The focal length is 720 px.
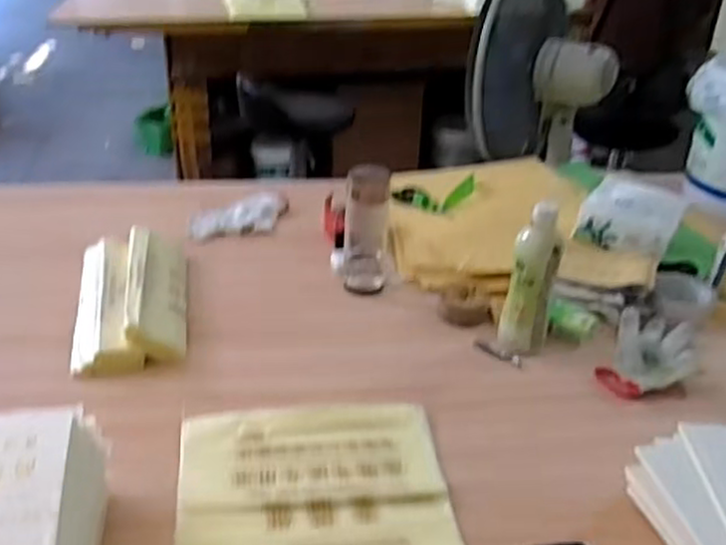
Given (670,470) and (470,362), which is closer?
(670,470)

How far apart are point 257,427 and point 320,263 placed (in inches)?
15.46

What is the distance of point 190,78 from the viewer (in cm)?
255.4

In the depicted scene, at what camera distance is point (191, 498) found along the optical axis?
0.752 m

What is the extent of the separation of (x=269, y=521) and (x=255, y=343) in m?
0.323

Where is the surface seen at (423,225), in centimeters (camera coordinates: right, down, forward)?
(10.5, -8.3, 129.0)

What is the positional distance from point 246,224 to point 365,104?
1645 millimetres

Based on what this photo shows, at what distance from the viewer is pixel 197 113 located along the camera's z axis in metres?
2.656

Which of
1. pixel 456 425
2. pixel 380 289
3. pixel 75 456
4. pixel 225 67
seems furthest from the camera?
pixel 225 67

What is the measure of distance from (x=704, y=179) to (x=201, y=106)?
1830mm

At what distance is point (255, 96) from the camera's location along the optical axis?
6.645 feet

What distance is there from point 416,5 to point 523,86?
4.432 feet

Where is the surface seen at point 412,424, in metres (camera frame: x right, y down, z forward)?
(0.059, 0.185, 0.878)

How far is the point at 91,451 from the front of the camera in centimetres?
69.3

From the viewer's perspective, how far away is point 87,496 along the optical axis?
66.1 cm

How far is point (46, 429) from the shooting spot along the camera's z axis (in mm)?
678

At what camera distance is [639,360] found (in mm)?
988

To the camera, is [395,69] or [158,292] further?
[395,69]

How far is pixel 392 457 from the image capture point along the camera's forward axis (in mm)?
828

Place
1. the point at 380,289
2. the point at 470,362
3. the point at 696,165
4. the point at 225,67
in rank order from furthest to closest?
the point at 225,67 > the point at 696,165 > the point at 380,289 > the point at 470,362

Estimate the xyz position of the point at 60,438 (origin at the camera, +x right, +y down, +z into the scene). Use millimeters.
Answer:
(-293, 161, 670)

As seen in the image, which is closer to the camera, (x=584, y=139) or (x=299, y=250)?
(x=299, y=250)

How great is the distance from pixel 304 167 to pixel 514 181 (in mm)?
977
